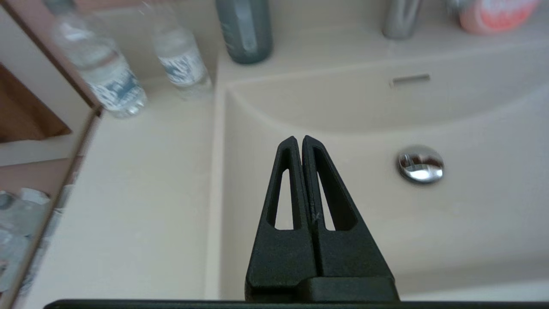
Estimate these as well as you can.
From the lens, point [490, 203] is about 0.390 meters away.
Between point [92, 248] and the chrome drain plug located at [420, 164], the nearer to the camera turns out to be point [92, 248].
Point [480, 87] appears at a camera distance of 0.440 meters.
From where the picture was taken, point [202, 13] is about 0.456 meters away.
